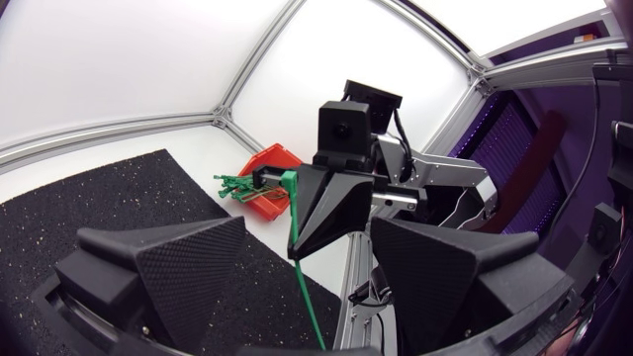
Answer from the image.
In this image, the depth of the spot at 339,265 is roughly sixty centimetres.
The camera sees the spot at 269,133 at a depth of eighty-four centimetres.
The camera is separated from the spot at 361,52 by seventy centimetres.
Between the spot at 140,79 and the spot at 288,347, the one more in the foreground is the spot at 288,347.
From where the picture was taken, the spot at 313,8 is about sixty-nine centimetres away.
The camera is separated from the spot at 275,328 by thirty-one centimetres.
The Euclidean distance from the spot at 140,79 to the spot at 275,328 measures sixty-two centimetres.
